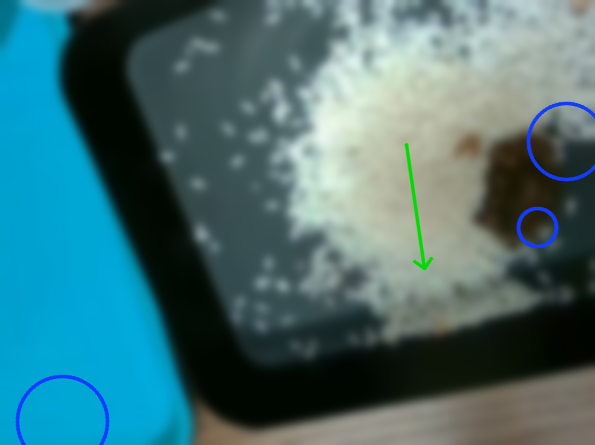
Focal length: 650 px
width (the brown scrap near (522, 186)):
2.7 centimeters
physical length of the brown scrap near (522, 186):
4.5 centimeters
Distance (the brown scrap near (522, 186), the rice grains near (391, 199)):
5.4 centimeters
